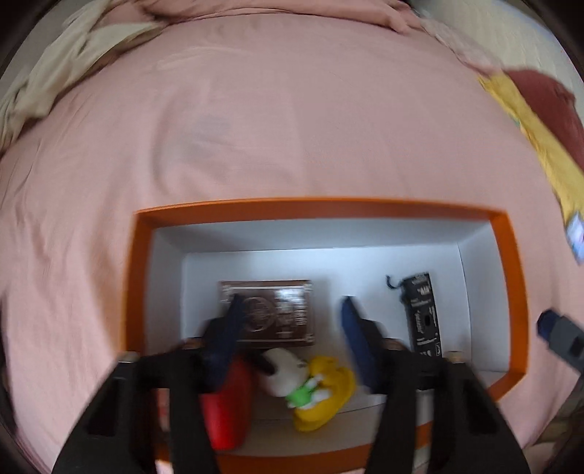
Q: Give the pixel coordinates of a brown wallet.
A: (270, 314)
Q: Where in the image can you see an orange box?
A: (317, 208)
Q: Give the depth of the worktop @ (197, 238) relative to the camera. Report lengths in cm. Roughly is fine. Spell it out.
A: No worktop in view.
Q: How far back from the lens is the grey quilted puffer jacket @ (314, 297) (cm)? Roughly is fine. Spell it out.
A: Not in frame.
